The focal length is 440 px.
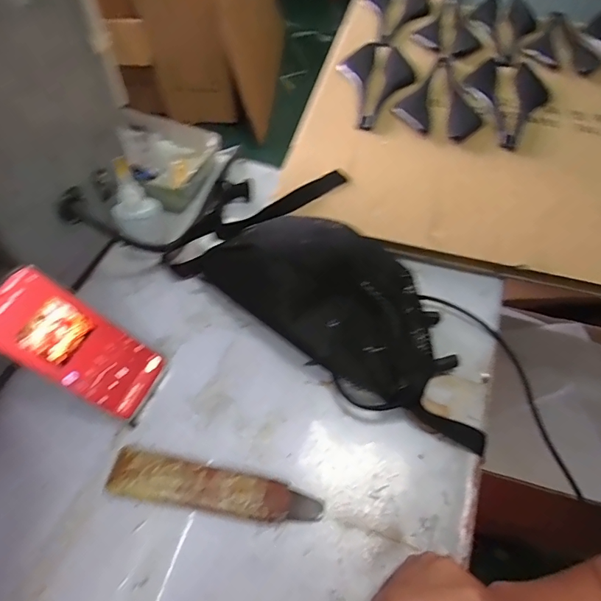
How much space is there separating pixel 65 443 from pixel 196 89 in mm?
1719

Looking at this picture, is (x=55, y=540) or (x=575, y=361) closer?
(x=55, y=540)

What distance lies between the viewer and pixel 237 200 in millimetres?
588

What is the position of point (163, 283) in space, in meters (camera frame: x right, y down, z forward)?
(-0.158, -0.019, 0.504)

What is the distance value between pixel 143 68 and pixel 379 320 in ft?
6.036

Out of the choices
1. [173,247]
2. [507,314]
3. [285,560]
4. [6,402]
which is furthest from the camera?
[507,314]

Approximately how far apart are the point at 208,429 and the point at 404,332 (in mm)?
214

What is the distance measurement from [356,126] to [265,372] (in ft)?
1.348

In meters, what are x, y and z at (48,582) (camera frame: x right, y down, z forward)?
(-0.208, 0.233, 0.356)

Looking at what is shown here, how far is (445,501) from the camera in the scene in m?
0.391

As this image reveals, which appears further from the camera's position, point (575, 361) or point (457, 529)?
point (575, 361)

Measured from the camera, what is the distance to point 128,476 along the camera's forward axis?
0.379 metres

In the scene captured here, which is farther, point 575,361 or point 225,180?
point 575,361

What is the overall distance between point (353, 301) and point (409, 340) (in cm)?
6.6

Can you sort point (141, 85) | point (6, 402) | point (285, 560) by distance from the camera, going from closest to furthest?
point (285, 560) → point (6, 402) → point (141, 85)

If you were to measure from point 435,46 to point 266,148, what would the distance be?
4.186ft

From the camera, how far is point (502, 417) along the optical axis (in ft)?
2.592

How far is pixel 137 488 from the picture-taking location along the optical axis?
1.233 ft

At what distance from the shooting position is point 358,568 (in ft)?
1.185

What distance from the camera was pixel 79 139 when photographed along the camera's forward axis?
433mm

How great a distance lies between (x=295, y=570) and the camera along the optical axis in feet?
1.186

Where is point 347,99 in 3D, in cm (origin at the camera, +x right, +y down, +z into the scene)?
(7.3, -31.1, 68.1)

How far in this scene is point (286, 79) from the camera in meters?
2.202
